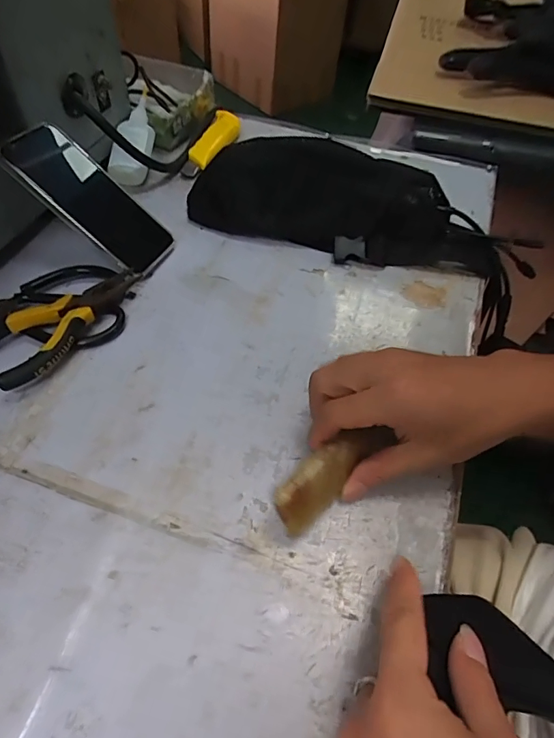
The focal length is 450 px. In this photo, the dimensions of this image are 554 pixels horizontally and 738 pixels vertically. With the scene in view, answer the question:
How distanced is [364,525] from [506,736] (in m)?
0.136

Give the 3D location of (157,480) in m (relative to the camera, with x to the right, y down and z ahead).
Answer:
(-0.087, 0.082, 0.322)

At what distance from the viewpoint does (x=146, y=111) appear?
0.606 metres

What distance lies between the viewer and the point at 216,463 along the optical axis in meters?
0.334

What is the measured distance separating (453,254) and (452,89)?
40.8 cm

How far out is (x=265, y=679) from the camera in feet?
0.827

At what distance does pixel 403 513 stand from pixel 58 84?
53.1 cm

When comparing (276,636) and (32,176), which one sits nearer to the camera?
(276,636)

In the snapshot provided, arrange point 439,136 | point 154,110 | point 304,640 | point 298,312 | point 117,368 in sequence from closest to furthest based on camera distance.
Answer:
point 304,640 < point 117,368 < point 298,312 < point 154,110 < point 439,136

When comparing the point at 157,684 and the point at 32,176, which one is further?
the point at 32,176

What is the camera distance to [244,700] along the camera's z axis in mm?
245

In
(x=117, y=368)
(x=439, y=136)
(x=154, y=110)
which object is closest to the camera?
(x=117, y=368)

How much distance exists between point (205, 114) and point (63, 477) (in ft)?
1.867

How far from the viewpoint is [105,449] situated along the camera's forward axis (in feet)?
1.097

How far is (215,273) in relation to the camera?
47.1cm

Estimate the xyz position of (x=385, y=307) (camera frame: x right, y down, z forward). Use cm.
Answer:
(10.6, -5.9, 45.2)

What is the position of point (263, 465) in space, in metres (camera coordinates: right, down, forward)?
(-0.011, 0.073, 0.336)

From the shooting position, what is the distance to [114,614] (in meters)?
0.264

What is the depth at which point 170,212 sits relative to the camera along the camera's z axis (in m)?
0.546

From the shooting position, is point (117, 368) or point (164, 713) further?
point (117, 368)

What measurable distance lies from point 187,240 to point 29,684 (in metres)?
0.424

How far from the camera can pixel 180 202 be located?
1.831ft

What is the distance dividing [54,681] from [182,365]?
242mm
